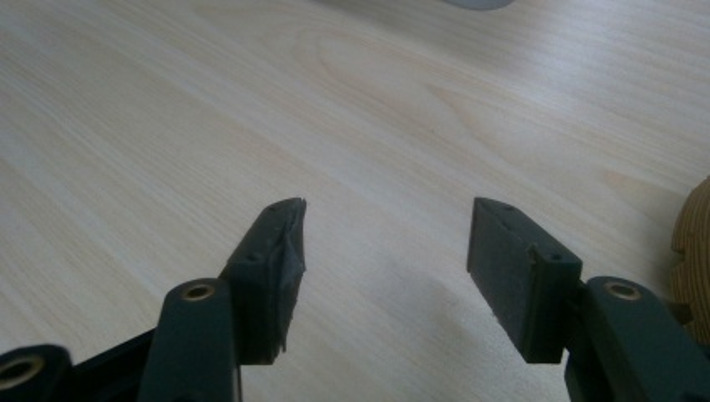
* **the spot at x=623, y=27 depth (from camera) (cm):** 18.7
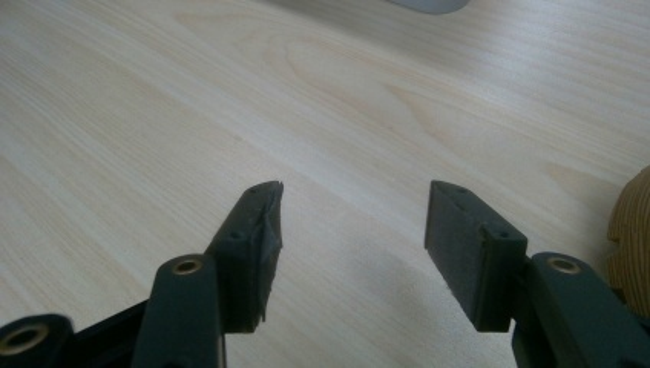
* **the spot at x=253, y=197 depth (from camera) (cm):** 9.1
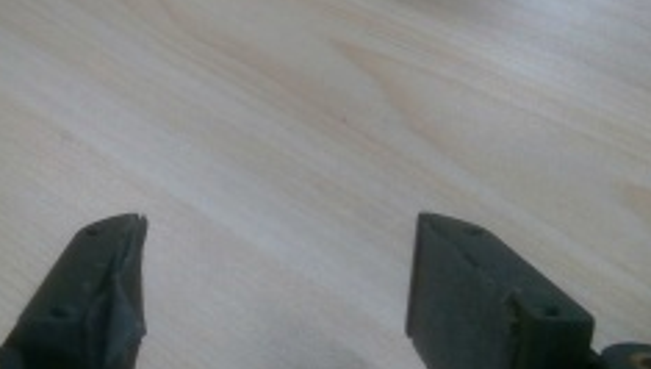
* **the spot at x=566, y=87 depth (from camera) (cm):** 18.3
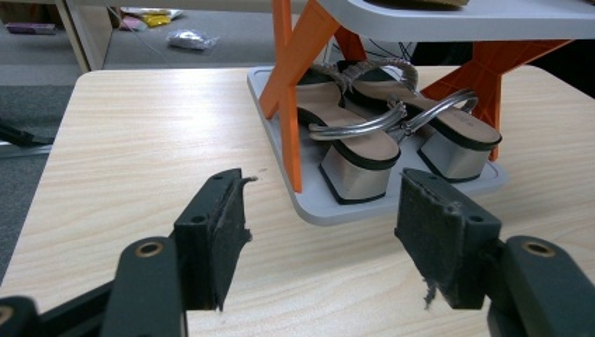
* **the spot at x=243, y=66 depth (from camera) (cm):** 180.3
